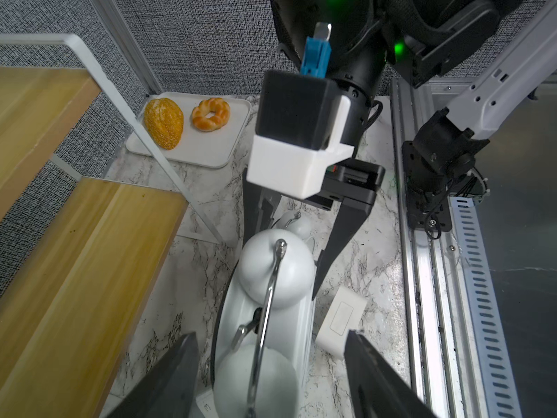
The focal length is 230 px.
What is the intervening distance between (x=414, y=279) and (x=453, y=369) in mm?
124

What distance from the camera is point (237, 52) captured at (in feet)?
2.073

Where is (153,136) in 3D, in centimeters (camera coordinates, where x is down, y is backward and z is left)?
(-17.1, -57.3, 31.6)

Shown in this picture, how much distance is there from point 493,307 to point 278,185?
1.536 feet

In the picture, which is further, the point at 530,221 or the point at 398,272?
the point at 530,221

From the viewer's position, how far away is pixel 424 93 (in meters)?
0.606

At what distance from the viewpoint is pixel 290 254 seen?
0.463 feet

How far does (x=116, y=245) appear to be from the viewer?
300 mm

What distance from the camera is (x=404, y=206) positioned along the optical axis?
47.1 cm

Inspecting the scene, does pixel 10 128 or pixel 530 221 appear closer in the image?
pixel 10 128

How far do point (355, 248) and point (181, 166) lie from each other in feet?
1.404

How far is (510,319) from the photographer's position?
37.5cm

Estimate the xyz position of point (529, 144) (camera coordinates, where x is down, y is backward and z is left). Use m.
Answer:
(-0.127, -0.519, -0.526)

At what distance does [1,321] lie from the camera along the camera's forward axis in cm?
26.1

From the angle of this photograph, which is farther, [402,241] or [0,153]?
[402,241]

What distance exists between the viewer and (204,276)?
0.434m

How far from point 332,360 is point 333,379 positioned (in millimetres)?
24

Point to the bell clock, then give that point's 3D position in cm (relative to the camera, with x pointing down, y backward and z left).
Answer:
(290,275), at (3.6, -13.7, -0.7)

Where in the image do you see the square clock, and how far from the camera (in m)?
[341, 319], 0.312 m
